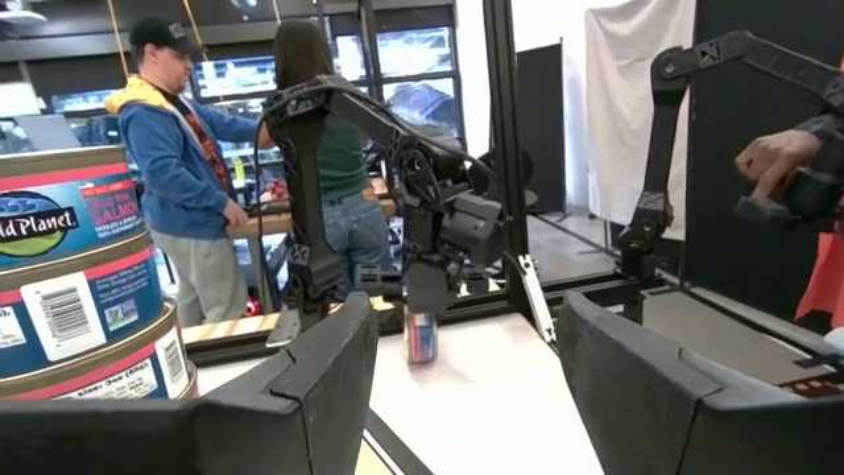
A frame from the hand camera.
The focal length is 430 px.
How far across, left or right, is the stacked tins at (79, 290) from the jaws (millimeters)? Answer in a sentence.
The sideways correction needed to align the end effector with the stacked tins at (79, 290) is 152 millimeters left.
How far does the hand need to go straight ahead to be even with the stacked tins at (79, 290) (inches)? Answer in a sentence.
Looking down the gripper's axis, the fingertips are behind the stacked tins at (79, 290) by 2.3 inches.
